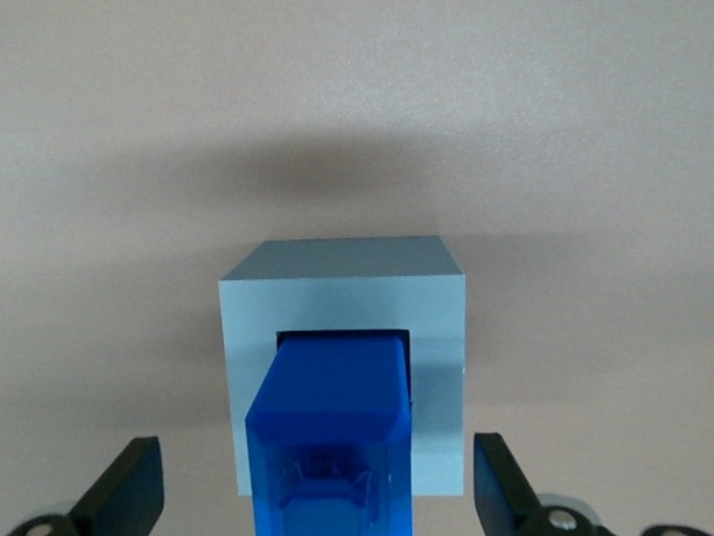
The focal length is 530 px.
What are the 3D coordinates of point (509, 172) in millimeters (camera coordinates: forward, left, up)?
(261, -76, 47)

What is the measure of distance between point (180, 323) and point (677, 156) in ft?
0.883

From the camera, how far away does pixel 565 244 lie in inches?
10.55

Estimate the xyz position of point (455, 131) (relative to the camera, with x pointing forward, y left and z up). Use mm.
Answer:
(258, -49, 67)

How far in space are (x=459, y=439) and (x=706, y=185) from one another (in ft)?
0.592

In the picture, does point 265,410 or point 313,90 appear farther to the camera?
point 313,90

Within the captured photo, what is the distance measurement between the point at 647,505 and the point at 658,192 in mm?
176

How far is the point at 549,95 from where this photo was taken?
0.252 meters

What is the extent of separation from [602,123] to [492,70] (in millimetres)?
60

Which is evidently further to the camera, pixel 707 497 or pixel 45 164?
pixel 707 497

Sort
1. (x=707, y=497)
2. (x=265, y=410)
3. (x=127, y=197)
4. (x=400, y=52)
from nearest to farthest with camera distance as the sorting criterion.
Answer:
(x=265, y=410)
(x=400, y=52)
(x=127, y=197)
(x=707, y=497)

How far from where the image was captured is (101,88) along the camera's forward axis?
259 mm

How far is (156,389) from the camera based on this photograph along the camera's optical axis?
0.295 meters

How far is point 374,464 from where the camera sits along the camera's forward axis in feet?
0.468

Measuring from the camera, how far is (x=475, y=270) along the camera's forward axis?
27.3 centimetres

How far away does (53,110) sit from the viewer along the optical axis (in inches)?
10.34

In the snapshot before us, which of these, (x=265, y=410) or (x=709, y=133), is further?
(x=709, y=133)

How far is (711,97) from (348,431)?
0.240m

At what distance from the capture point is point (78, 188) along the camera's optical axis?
0.890 feet

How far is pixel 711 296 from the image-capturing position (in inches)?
10.67

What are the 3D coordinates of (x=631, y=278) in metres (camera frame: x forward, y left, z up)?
(0.271, -0.141, -0.005)

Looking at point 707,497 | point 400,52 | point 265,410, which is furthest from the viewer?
point 707,497

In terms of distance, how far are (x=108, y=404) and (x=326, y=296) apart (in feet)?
0.583
